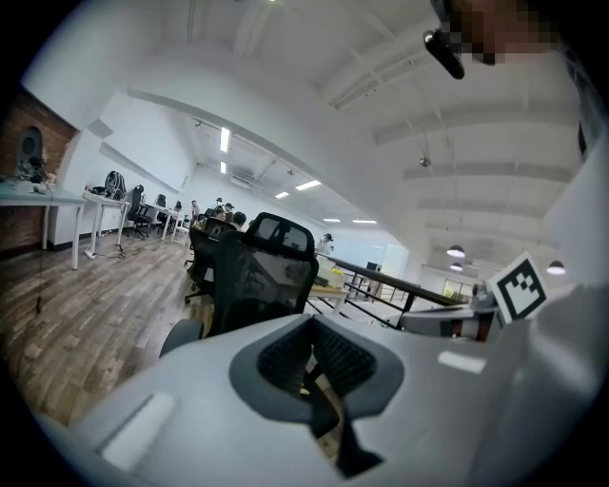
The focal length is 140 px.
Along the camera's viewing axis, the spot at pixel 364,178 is 265.9 centimetres out.
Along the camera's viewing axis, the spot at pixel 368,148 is 254.3 centimetres out.
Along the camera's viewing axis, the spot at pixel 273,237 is 66.6 centimetres out.
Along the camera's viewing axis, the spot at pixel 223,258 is 55.5 centimetres out.
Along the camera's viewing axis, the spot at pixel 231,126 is 137.4 centimetres out.
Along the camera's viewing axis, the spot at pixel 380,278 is 135.7 centimetres out.
